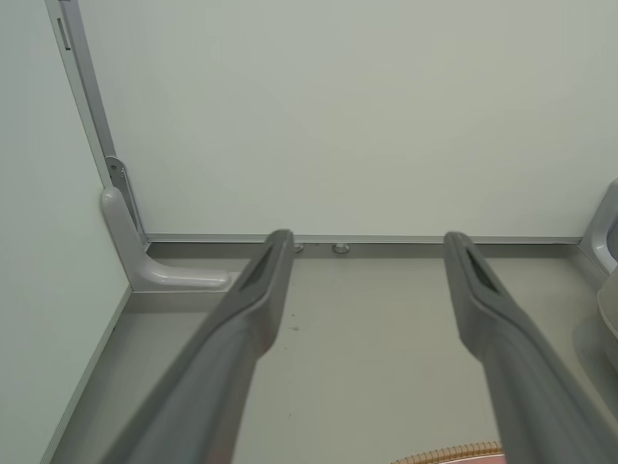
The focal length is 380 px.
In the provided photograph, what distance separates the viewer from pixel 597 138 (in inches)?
24.84

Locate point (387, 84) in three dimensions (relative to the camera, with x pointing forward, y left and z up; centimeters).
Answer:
(57.9, -12.7, 23.8)

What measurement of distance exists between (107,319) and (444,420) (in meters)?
0.52

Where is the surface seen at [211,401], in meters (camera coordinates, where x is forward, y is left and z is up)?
(0.066, 0.016, -0.029)

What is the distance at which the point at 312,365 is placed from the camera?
0.62m

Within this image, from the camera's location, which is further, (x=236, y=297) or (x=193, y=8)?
(x=193, y=8)

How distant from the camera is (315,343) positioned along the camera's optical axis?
65.5 cm

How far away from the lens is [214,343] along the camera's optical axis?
0.07 meters

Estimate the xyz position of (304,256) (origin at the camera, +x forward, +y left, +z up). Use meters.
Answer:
(0.838, 0.007, -0.053)

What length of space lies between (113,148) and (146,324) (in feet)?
1.00

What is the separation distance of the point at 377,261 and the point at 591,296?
1.557 ft

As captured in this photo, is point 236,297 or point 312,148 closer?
point 236,297

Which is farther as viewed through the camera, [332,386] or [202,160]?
[202,160]

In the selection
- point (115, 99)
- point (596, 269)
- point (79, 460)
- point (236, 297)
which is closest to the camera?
point (236, 297)

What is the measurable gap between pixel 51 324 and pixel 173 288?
0.680ft

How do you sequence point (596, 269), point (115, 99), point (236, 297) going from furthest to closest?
1. point (596, 269)
2. point (115, 99)
3. point (236, 297)

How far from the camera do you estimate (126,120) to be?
0.62 m

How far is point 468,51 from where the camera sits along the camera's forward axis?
54.7 centimetres

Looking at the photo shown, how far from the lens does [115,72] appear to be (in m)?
0.57

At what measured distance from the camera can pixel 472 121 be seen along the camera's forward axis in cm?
61.6

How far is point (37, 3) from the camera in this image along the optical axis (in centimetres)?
39.4

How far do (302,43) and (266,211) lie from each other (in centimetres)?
30.9

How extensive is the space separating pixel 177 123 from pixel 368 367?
1.664 feet
